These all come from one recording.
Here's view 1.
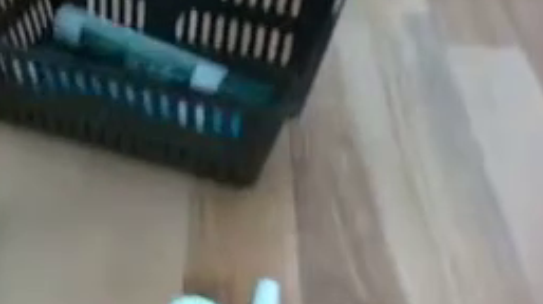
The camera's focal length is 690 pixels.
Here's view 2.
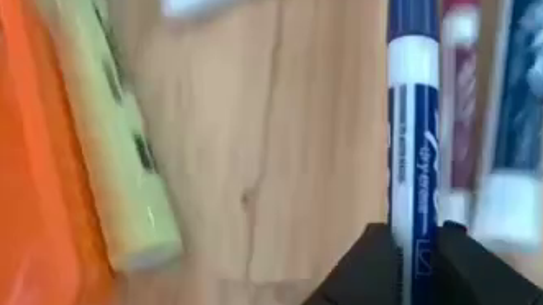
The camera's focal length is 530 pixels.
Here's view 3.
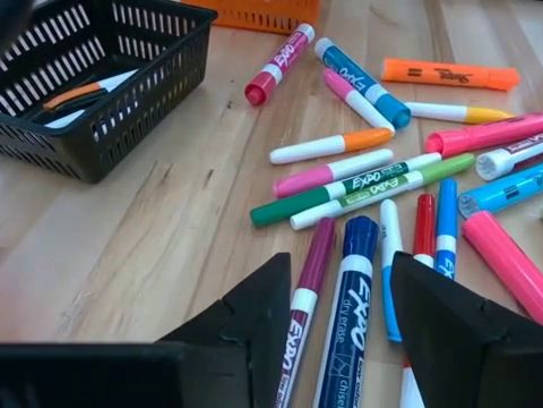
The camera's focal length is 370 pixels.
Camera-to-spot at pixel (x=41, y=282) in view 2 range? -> The depth is 6.1 inches.
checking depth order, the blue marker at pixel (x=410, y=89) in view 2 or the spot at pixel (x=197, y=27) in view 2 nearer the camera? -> The blue marker at pixel (x=410, y=89) in view 2 is nearer.
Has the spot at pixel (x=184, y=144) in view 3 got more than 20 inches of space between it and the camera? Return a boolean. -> False
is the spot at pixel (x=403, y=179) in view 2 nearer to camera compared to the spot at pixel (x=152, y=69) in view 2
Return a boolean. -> True
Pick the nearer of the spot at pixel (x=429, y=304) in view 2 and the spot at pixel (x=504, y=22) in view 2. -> The spot at pixel (x=429, y=304) in view 2 is closer.
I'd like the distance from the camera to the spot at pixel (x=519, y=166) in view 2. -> About 5.3 inches.
